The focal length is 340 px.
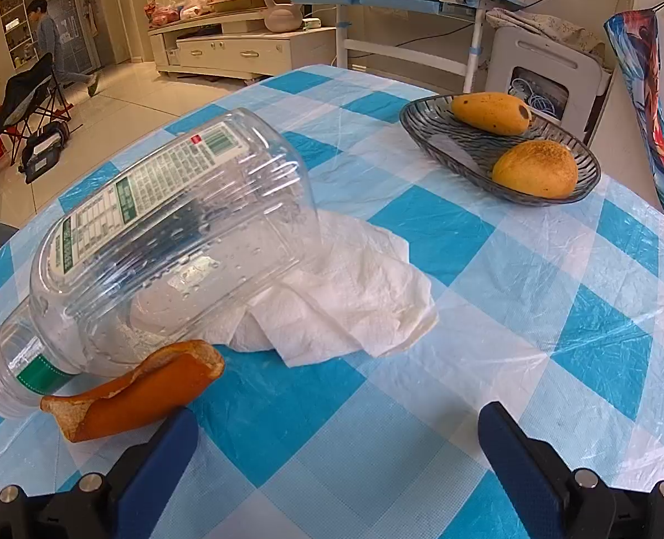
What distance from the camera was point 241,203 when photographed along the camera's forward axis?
0.318 feet

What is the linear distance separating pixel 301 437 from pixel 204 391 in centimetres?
4.0

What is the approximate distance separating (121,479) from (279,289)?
87mm

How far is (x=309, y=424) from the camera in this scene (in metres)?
0.105

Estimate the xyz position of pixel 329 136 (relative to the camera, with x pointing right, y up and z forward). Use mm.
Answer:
(-2, 95, 230)

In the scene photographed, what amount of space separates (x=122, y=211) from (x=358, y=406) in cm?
10.0

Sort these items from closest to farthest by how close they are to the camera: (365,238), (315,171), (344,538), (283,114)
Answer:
(344,538), (365,238), (315,171), (283,114)

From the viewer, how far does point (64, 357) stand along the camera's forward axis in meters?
0.082

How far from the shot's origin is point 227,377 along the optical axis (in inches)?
4.61

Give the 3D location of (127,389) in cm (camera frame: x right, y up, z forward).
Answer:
(-6.9, -3.8, 9.5)

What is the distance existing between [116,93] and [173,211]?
9.719ft

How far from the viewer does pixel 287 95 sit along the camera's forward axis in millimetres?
289

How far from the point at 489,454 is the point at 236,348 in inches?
3.85

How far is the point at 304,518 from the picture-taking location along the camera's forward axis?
8.3 centimetres

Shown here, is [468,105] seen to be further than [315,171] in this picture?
Yes

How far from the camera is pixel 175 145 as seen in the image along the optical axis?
4.09 inches

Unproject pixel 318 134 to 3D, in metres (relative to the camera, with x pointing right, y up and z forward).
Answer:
(-0.010, 0.098, 0.233)

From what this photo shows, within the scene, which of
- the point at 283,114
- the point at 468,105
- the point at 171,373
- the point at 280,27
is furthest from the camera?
the point at 280,27

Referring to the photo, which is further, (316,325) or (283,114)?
(283,114)

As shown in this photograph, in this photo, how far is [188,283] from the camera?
10.2cm

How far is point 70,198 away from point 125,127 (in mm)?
1687

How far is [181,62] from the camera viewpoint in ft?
5.786
